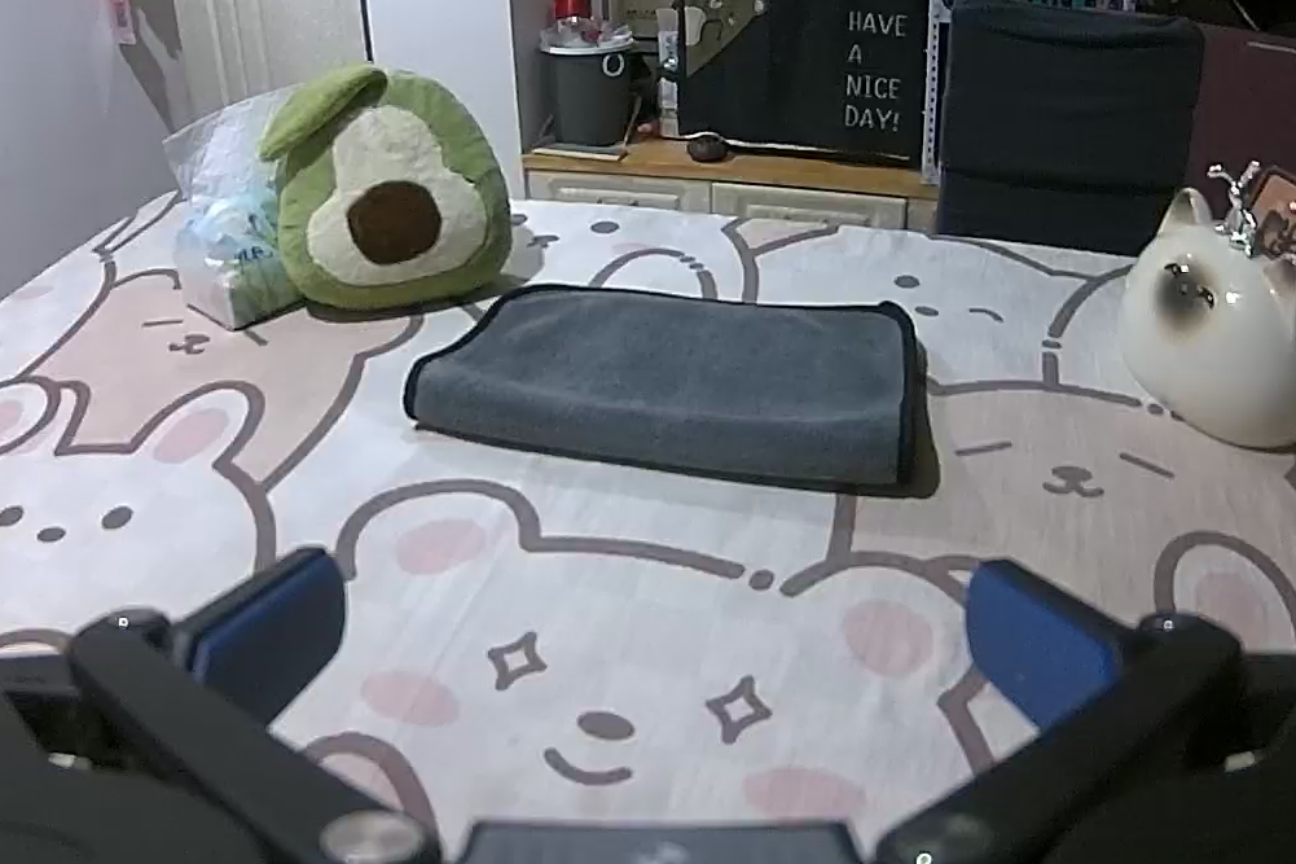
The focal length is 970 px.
With image x growing to the right, if the target is the white cat figurine @ (1230, 341) and the gripper is at the avocado plush @ (389, 176), is the error (target x minus gripper x) positive or negative?
(A) negative (B) positive
Answer:
(B)
Suppose someone exchanges the positions of the avocado plush @ (389, 176) and the white cat figurine @ (1230, 341); where would the white cat figurine @ (1230, 341) sit relative to the avocado plush @ (389, 176) in the photo, left or right?
(A) right (B) left
Answer:
(B)
